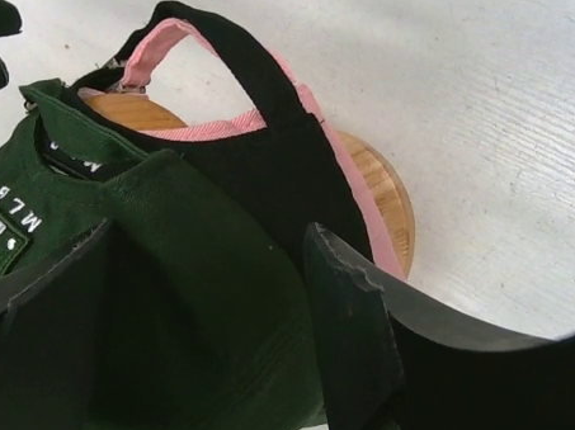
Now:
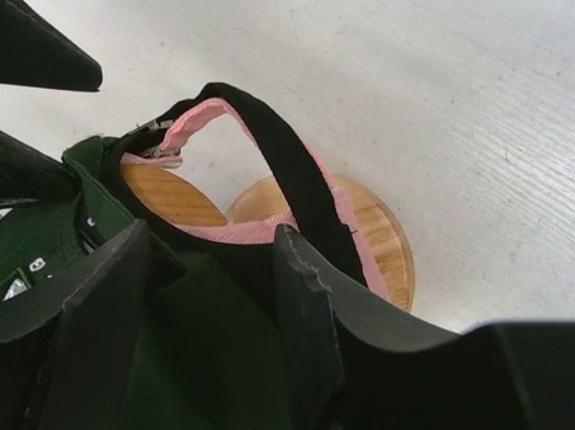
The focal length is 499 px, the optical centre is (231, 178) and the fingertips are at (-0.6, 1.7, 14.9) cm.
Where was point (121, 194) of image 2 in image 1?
[77, 106]
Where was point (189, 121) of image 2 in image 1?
[147, 49]
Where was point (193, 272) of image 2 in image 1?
[154, 158]
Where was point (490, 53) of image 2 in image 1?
out of view
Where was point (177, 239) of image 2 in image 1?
[139, 140]
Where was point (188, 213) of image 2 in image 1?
[152, 125]
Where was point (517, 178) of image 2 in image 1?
[509, 106]
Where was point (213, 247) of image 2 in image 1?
[179, 146]
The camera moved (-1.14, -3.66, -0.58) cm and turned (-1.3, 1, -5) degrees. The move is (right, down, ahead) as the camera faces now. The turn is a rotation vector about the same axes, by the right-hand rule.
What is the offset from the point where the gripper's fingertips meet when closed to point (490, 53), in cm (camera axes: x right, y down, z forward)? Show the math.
Same point in image 1: out of view, so can't triangulate
Depth by eye ≈ 32.4 cm
Right of the camera ≈ 17.0 cm
Down from the camera ≈ -8.2 cm
Offset = (right, down, depth) - fingertips = (17.0, -8.2, 32.4) - (-0.6, 1.7, 14.9) = (17.6, -9.9, 17.5) cm
Is that point where the fingertips would close? no
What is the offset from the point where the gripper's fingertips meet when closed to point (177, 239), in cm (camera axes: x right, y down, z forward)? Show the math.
Same point in image 1: (139, 140)
Lens distortion: small
With the camera's turn undone = (139, 140) rotated by (1.3, -1, 5) degrees = (134, 120)
Shift in y = 120 - 239 = -119 px
Pixels from centre = 120 - 178 = -58 px
Depth = (focal length × move down - pixels from centre × move ahead) / shift = (499 × (-3.66) - (-58) × (-0.58)) / (-119) = (-1826.34 - 33.64) / (-119) = -1859.98 / (-119) = 15.6 cm
Right of the camera = (x - centre x) × depth / focal length = (177 - 231) × 15.6 / 499 = -1.7 cm
Down from the camera = (y - centre y) × depth / focal length = (239 - 178) × 15.6 / 499 = 1.9 cm
Offset = (right, down, depth) - fingertips = (-1.7, 1.9, 15.6) - (-0.6, 1.7, 14.9) = (-1.1, 0.2, 0.7) cm
Is that point where the fingertips would close? yes
